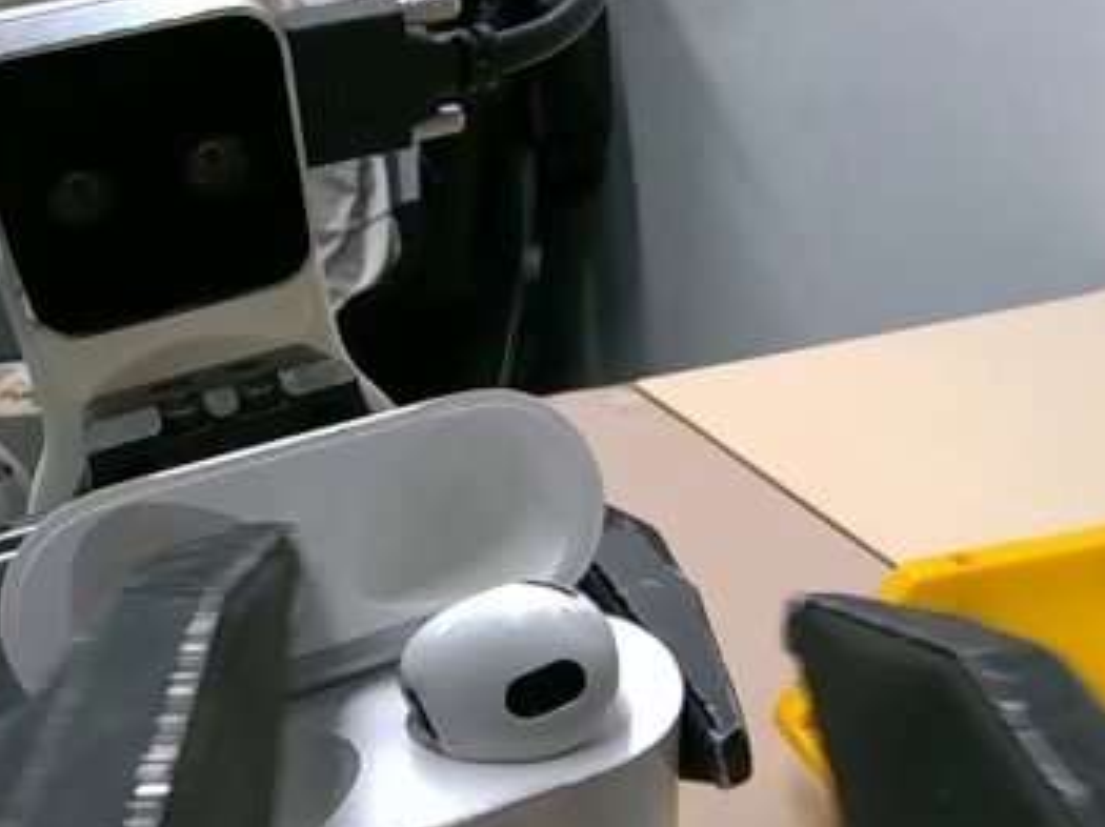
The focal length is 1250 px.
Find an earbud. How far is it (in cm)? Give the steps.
Position in the image: (509, 680)
Endpoints: (402, 672), (617, 672)
Apparent size = 617 - 402 = 215 px
True size: about 1.9 cm
Distance = focal length * true size / apparent size = 1250 * 1.9 / 215 = 11.0 cm
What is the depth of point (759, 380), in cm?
73.4
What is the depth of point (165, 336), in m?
0.173
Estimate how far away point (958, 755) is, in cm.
7.5
